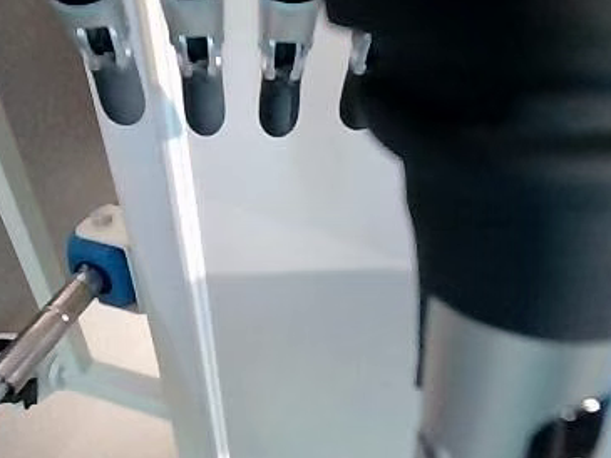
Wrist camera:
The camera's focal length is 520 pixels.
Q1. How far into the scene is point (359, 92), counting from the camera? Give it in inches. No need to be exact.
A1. 3 in.

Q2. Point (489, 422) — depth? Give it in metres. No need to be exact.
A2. 0.08 m.

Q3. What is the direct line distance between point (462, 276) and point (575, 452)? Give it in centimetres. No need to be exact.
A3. 3 cm.

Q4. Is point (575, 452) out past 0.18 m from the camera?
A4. Nope.

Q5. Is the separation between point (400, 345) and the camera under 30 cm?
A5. Yep.

